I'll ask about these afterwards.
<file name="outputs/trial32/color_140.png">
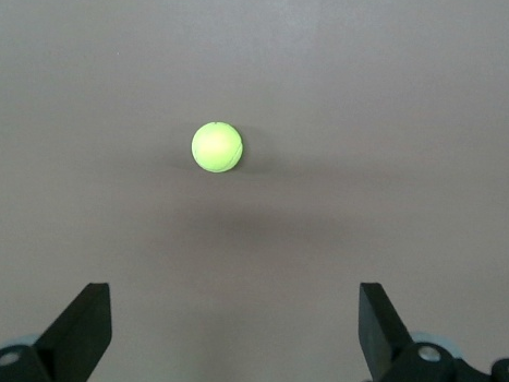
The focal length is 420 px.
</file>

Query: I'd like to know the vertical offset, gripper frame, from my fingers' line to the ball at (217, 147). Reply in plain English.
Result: Go 0.8 cm up.
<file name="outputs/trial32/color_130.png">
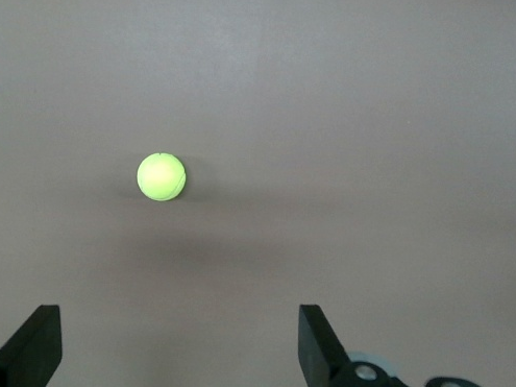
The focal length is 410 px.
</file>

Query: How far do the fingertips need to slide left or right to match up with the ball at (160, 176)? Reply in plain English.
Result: 5.2 cm to the left to line up with the ball at (160, 176).
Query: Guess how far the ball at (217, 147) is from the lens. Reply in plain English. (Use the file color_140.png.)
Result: I'd estimate 53.2 cm.
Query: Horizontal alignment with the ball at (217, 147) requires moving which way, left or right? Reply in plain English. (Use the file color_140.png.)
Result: Left, judging by the image.
